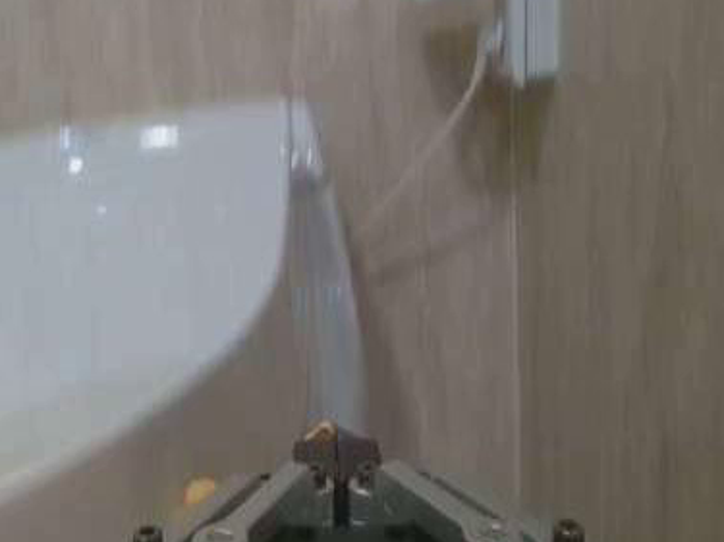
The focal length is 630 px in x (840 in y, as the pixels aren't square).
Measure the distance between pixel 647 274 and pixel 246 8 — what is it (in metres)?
0.513

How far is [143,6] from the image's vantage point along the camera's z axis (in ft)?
2.505

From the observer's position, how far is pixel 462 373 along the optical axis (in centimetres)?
86.7

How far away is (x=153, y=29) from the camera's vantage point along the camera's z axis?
76.8 cm

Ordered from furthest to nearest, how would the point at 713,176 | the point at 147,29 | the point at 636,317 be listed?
the point at 147,29 > the point at 636,317 > the point at 713,176

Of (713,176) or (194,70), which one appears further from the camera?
(194,70)

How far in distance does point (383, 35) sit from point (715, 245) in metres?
0.447

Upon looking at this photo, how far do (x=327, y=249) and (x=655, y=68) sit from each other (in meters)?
0.315

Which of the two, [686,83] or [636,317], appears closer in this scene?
[686,83]

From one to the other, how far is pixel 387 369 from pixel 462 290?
0.130 m

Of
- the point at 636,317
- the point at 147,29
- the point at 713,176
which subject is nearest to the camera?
the point at 713,176

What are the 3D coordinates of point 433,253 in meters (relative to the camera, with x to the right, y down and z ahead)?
(0.094, -0.017, 0.837)

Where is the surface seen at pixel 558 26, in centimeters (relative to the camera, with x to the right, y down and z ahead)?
(20.8, -19.5, 67.5)

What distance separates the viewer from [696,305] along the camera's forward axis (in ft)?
1.610

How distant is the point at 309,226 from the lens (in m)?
0.637

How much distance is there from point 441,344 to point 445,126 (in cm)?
22.1

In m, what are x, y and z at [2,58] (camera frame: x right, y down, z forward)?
(-0.454, -0.202, 0.753)

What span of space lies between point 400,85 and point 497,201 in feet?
0.558

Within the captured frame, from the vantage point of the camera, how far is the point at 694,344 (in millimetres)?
498

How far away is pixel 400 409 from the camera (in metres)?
0.875

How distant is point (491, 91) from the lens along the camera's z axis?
801 millimetres

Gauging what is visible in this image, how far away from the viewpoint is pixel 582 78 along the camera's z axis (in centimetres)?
63.5

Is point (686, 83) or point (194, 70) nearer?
point (686, 83)
